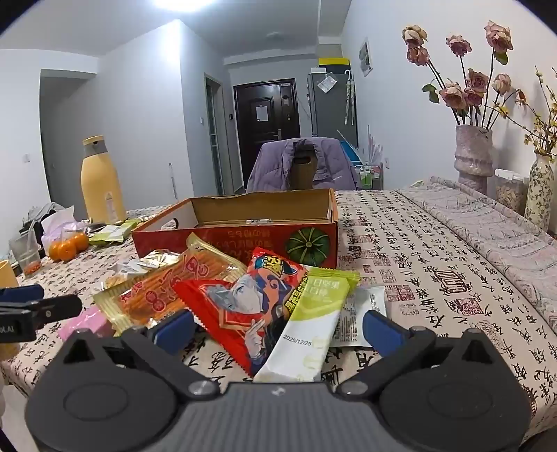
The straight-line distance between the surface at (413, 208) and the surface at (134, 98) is 3300 mm.
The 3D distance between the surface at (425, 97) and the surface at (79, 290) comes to 1538 mm.
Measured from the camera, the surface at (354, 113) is 2761 mm away.
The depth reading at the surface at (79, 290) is 350 mm.
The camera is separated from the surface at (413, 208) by 595 mm.
